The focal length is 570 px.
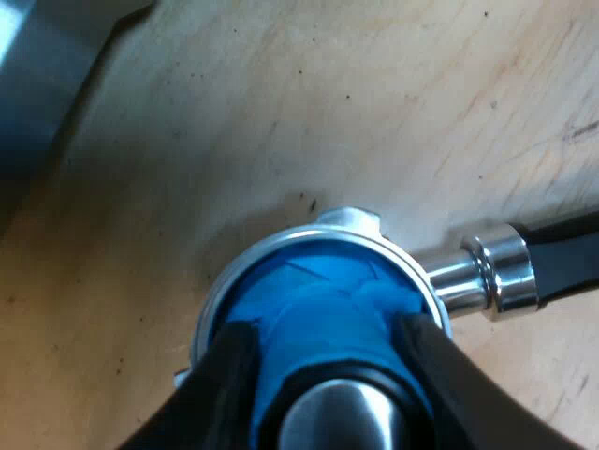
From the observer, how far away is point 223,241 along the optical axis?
6.48 inches

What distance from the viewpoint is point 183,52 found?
0.526ft

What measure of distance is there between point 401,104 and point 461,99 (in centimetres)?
1.9

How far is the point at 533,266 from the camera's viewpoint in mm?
151

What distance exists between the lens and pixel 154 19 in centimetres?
15.9

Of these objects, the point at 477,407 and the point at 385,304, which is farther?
the point at 385,304

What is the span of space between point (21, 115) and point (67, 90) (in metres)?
0.014

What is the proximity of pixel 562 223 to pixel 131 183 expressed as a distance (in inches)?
4.72

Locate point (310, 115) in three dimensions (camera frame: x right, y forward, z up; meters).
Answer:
(0.001, 0.166, 0.036)

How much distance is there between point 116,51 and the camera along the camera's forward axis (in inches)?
6.22

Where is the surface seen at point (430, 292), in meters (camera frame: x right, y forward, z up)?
(0.028, 0.130, -0.012)

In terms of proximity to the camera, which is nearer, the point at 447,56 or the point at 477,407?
the point at 477,407

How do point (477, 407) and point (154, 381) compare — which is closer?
point (477, 407)

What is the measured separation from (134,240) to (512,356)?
11.9 centimetres

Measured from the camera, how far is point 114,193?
160 mm

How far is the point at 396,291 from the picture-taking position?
0.124 metres

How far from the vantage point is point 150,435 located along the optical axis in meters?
0.077

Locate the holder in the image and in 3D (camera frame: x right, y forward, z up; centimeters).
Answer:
[282, 247], at (-0.6, 12.9, -0.2)
